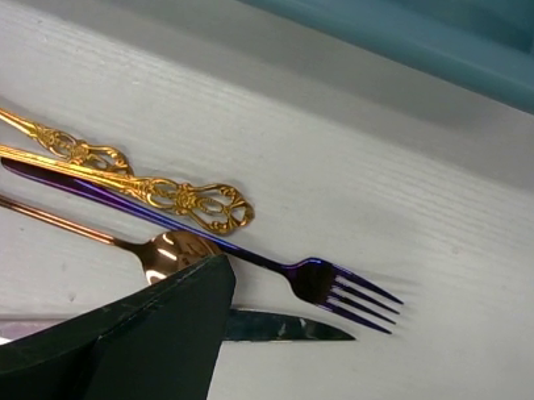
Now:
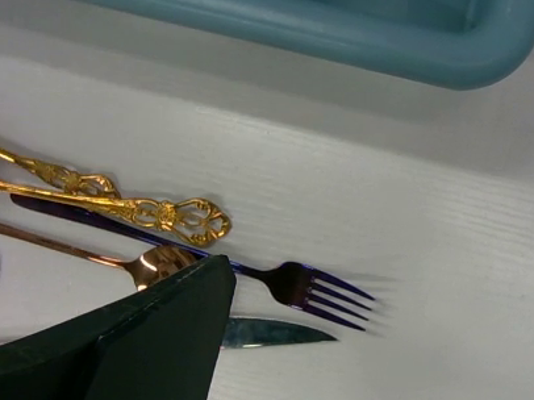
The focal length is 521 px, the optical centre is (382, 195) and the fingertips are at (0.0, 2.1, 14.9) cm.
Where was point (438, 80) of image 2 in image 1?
[519, 103]
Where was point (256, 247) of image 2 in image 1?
[279, 240]
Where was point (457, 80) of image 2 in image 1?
out of view
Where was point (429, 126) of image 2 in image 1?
[464, 135]
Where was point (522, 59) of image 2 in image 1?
out of view
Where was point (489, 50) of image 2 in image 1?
out of view
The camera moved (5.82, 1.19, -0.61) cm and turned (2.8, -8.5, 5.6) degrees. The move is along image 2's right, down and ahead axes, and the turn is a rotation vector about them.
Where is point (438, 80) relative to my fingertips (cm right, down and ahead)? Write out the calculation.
Match in image 1: (519, 103)
Lens distortion: small
With the camera's turn undone = (519, 103) rotated by (-2.8, 8.5, -5.6) degrees = (595, 108)
Disparity in x = 595 - 438 = 157 px
Pixels from centre = 595 - 382 = 213 px
Depth = (focal length * move right - pixels from centre * move ahead) / disparity = (521 * 5.82 - 213 * (-0.61)) / 157 = (3032.22 - (-129.93)) / 157 = 3162.15 / 157 = 20.1 cm
Right of the camera = (x - centre x) * depth / focal length = (438 - 382) * 20.1 / 521 = 2.2 cm
Down from the camera = (y - centre y) * depth / focal length = (80 - 195) * 20.1 / 521 = -4.4 cm
Offset = (right, down, depth) - fingertips = (2.2, -4.4, 20.1) - (0.0, 2.1, 14.9) = (2.2, -6.5, 5.2) cm
If I closed now, would that point be between the fingertips? no
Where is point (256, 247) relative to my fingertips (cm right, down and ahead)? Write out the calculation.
Match in image 1: (279, 240)
Lens distortion: small
With the camera's turn undone = (279, 240) rotated by (-2.8, 8.5, -5.6) degrees = (363, 271)
Disparity in x = 363 - 256 = 107 px
Pixels from centre = 363 - 382 = -19 px
Depth = (focal length * move right - pixels from centre * move ahead) / disparity = (521 * 5.82 - (-19) * (-0.61)) / 107 = (3032.22 - 11.59) / 107 = 3020.63 / 107 = 28.2 cm
Right of the camera = (x - centre x) * depth / focal length = (256 - 382) * 28.2 / 521 = -6.8 cm
Down from the camera = (y - centre y) * depth / focal length = (247 - 195) * 28.2 / 521 = 2.8 cm
Offset = (right, down, depth) - fingertips = (-6.8, 2.8, 28.2) - (0.0, 2.1, 14.9) = (-6.8, 0.7, 13.3) cm
If I closed now, would that point be between the fingertips? no
